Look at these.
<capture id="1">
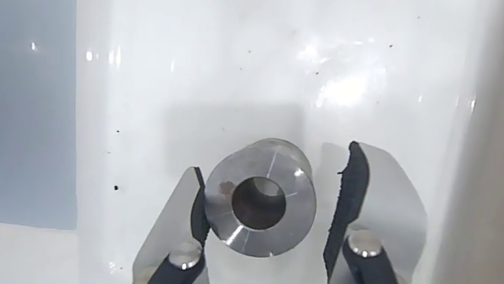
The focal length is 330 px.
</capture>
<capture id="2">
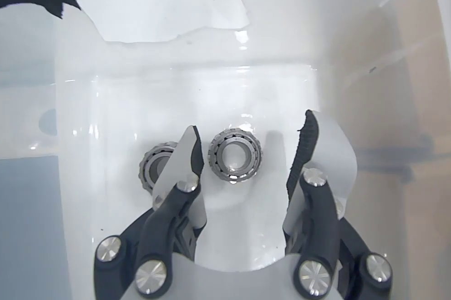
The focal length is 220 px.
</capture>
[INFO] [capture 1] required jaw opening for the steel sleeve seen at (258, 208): 0.04 m
